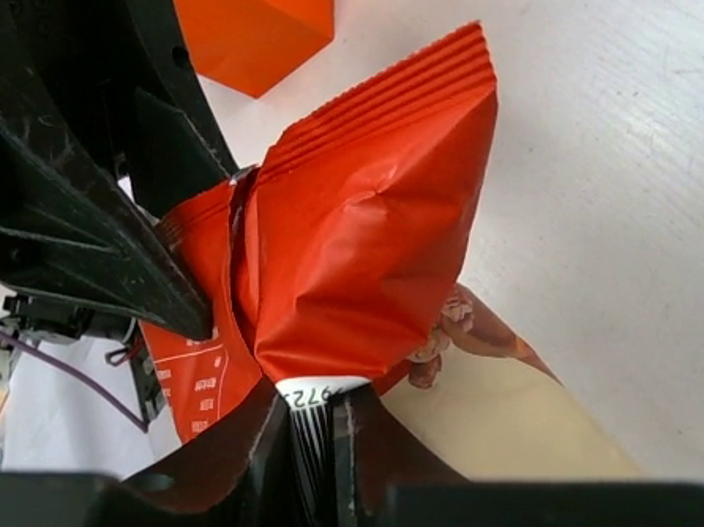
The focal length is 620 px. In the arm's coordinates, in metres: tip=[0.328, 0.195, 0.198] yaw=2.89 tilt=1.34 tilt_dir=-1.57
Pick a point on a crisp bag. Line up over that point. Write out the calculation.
Crisp bag: pixel (325, 256)
Spot straight below the gripper: (637, 433)
Offset right in the picture: about 0.033 m, after correcting for the viewing angle (in raw pixels, the point is left of the landing spot)
Offset up in the picture: about 0.011 m
Picture right, in the arm's axes = (cos(yaw), sin(yaw)) = (cos(2.89), sin(2.89)) = (-0.969, 0.249)
Picture up, in the arm's axes = (-sin(yaw), cos(yaw)) = (-0.249, -0.969)
Move = offset right * picture right + offset up * picture up = 0.033 * (-0.969, 0.249) + 0.011 * (-0.249, -0.969) = (-0.035, -0.002) m
Goal = tip + move = (0.328, 0.195) + (-0.035, -0.002) = (0.293, 0.193) m
Distance to move = sqrt((-0.035)^2 + (-0.002)^2) = 0.035 m
Lined up before moving (within 0.02 m)? 0.035 >= 0.02, so no
